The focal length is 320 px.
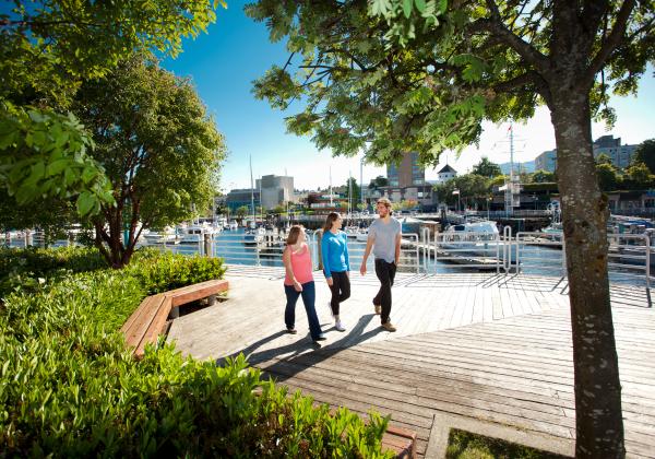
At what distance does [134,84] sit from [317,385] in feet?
26.6

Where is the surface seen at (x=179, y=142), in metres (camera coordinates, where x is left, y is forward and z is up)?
(3.84, 8.42, 2.26)

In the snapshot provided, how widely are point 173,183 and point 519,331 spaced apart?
8.43 metres

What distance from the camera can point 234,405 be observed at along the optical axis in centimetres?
209

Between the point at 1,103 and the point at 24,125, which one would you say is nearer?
the point at 24,125

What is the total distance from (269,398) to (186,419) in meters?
0.53

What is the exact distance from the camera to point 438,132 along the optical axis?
7.20 feet

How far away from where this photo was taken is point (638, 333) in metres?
4.91

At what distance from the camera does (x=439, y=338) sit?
5043 mm

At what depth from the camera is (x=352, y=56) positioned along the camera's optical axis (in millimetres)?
2727

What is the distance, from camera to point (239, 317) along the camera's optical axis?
252 inches

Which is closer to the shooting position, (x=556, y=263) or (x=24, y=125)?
(x=24, y=125)

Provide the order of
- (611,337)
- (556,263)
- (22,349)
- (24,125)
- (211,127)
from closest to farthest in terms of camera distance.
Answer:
(24,125) < (611,337) < (22,349) < (211,127) < (556,263)

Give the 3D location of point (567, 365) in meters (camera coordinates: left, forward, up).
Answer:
(-2.95, 3.99, -1.68)

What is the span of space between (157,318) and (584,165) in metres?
5.41

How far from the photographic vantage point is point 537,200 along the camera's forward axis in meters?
72.0

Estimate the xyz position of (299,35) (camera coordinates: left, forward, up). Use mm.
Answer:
(211, 2455, 1468)

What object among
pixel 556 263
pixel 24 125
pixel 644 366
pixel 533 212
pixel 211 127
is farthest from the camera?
pixel 533 212

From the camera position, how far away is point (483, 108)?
207cm

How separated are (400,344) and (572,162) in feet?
11.4

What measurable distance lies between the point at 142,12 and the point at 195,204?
6148mm

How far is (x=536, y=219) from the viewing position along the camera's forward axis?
55219mm
